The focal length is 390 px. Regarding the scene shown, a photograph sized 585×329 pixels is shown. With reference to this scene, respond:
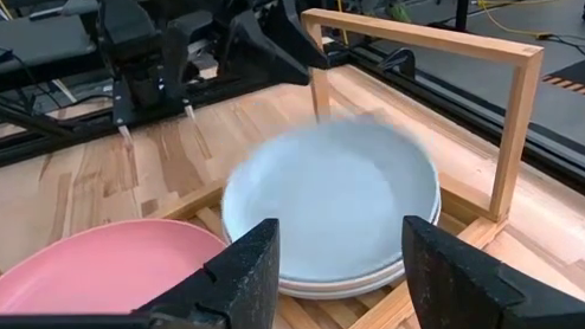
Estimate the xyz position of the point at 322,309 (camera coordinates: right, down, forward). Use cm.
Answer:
(2.4, 11.5, 30.4)

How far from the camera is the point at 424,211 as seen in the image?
324 millimetres

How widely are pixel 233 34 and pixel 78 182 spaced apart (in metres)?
0.338

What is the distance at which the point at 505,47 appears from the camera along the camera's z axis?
0.260 m

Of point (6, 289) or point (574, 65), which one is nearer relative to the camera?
point (6, 289)

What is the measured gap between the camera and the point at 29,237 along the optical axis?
17.23 inches

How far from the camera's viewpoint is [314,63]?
365mm

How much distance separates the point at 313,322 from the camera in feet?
0.970

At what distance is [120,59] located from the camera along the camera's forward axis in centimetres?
58.3

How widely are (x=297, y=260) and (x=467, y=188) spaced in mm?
177

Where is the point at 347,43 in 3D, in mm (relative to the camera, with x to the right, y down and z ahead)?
(109, -239, 758)

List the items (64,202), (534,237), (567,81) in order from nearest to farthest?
(534,237) < (64,202) < (567,81)

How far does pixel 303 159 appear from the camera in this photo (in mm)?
418

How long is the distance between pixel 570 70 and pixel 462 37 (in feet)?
8.747

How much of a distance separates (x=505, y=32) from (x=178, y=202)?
10.681ft

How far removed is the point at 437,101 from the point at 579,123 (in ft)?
6.007

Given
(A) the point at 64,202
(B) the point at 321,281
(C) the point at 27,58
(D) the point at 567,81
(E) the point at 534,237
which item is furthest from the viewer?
(D) the point at 567,81

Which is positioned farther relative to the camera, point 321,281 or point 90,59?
point 90,59

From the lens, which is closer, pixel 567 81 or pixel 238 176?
pixel 238 176

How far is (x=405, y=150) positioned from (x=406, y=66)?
31.4 cm

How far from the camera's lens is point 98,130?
61.7cm

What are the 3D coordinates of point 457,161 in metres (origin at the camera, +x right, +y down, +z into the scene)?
(0.189, -0.003, 0.435)

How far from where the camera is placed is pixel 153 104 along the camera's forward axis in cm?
63.7
